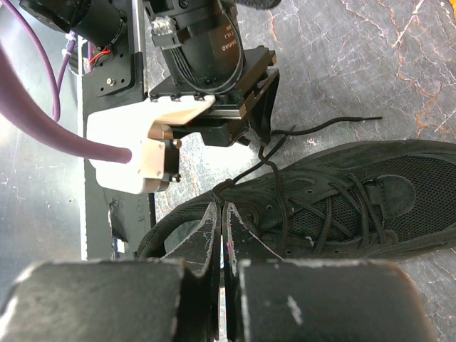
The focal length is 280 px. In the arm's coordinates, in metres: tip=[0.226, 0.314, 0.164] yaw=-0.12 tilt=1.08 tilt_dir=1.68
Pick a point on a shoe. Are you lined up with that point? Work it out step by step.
Shoe: pixel (369, 199)
Going straight down, the gripper lands at: (250, 212)
Error right in the picture ≈ 0.077 m
Error up in the picture ≈ 0.007 m
Picture right, in the arm's axes = (cos(yaw), sin(yaw)) = (cos(-0.12), sin(-0.12)) = (0.993, -0.120)
Picture up, in the arm's axes = (-sin(yaw), cos(yaw)) = (0.120, 0.993)
Move = error right × picture right + error up × picture up = 0.077 × (0.993, -0.120) + 0.007 × (0.120, 0.993) = (0.077, -0.002) m
New position = tip + move = (0.226, 0.314) + (0.077, -0.002) = (0.303, 0.312) m
Length of the move = √(0.077² + (-0.002)²) = 0.077 m
Lined up (within 0.02 m)? 0.077 ≥ 0.02, so no
